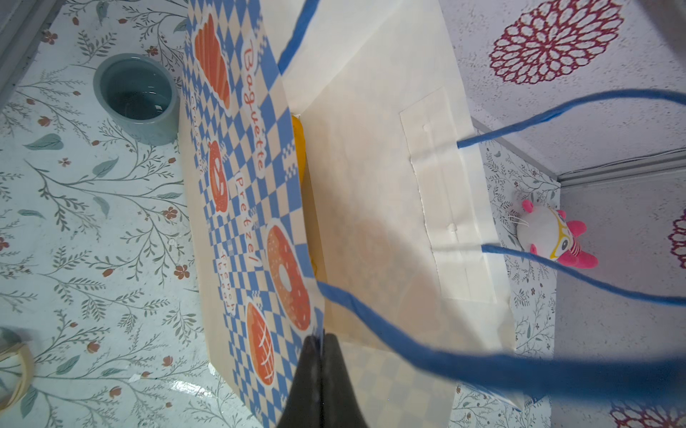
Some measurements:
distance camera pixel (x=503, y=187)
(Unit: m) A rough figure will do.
Its depth is about 0.61 m.
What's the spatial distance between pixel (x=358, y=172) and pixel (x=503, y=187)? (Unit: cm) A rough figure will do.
Approximately 56 cm.
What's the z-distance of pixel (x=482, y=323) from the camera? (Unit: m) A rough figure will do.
Roughly 0.17 m from the viewpoint.
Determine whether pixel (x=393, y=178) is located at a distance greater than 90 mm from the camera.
Yes
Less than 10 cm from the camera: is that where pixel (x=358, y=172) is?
No
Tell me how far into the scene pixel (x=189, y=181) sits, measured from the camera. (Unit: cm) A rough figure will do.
That's 28 cm.
